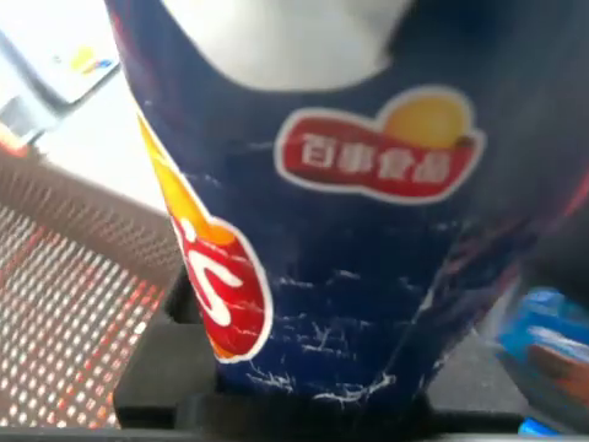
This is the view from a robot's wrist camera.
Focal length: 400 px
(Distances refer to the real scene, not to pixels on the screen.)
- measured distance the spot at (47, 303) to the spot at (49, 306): 0.4cm
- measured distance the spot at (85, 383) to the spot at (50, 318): 6.8cm
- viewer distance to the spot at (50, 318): 31.2cm
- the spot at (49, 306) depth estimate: 31.8cm
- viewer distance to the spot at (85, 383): 28.1cm
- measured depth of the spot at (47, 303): 32.0cm
